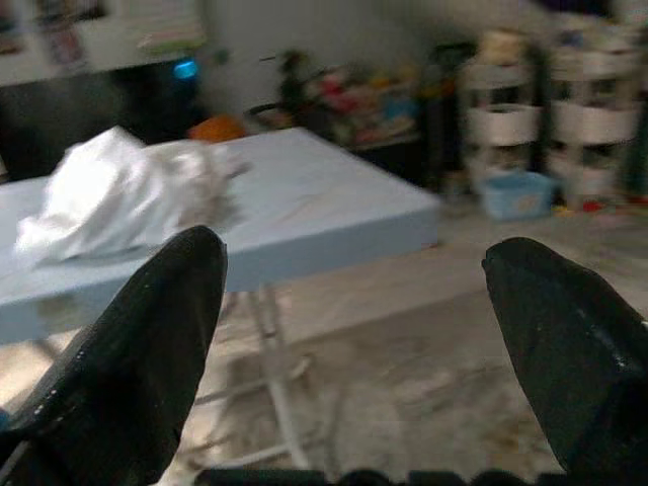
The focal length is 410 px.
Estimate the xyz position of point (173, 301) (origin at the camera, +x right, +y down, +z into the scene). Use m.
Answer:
(-0.027, 0.011, 0.072)

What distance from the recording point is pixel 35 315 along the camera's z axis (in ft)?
1.25

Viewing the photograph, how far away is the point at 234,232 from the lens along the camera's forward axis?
469 mm

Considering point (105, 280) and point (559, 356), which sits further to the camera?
point (105, 280)

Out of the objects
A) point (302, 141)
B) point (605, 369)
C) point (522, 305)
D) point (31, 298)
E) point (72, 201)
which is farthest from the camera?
point (302, 141)

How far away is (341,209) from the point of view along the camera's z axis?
0.48 meters

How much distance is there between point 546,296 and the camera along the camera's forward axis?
0.247ft

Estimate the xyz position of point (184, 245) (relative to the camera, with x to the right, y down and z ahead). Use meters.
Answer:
(-0.029, 0.001, 0.084)

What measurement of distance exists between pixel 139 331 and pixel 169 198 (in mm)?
407

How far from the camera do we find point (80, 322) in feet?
1.29

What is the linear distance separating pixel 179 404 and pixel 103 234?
39.9cm

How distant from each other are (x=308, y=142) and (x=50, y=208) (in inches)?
20.34

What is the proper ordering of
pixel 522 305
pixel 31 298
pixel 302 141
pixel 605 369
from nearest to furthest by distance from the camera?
1. pixel 605 369
2. pixel 522 305
3. pixel 31 298
4. pixel 302 141

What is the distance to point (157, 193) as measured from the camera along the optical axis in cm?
44.0

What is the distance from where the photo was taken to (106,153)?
491mm

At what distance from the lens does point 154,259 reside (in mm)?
76

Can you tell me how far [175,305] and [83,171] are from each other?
490 mm

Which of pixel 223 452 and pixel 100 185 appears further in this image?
pixel 223 452

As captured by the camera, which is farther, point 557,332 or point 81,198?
point 81,198

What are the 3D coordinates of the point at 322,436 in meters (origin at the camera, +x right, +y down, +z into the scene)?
(-0.006, 0.487, 1.008)

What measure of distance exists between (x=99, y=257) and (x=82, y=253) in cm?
1.6

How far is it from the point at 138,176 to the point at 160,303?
427 mm

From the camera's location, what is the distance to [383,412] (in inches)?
40.96
